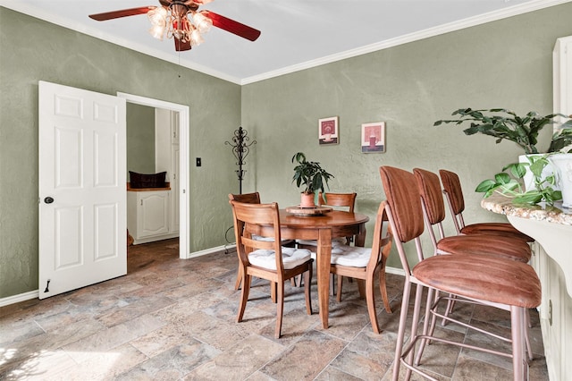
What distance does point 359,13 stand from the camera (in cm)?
281

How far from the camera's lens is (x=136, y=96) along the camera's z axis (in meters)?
3.46

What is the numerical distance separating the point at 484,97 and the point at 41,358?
401 cm

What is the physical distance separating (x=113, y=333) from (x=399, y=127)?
3235mm

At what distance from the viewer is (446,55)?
3.05 meters

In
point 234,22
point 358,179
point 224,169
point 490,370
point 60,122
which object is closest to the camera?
point 490,370

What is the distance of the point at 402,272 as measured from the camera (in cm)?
334

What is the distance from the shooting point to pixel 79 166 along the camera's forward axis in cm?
291

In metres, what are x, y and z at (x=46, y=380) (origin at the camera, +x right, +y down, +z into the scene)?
(-1.28, 1.01, 1.59)

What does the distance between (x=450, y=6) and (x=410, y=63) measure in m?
0.62

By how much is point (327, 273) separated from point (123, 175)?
2501mm

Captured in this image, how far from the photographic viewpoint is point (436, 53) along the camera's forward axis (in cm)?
310

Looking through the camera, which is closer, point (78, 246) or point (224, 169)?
point (78, 246)

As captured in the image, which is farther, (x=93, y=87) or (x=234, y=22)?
(x=93, y=87)

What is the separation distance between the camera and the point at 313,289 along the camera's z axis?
9.45ft

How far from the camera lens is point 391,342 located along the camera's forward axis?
6.33ft

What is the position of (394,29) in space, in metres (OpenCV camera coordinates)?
(1.13, -1.67, 3.11)

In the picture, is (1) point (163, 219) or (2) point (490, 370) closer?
(2) point (490, 370)

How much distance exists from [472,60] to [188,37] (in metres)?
2.64

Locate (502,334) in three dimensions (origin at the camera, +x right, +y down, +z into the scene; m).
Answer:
(1.47, 0.98, 2.03)

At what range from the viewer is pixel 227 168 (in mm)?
4539

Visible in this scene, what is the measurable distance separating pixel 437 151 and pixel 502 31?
120 cm

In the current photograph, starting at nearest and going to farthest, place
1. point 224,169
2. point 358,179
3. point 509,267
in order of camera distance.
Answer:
point 509,267 → point 358,179 → point 224,169
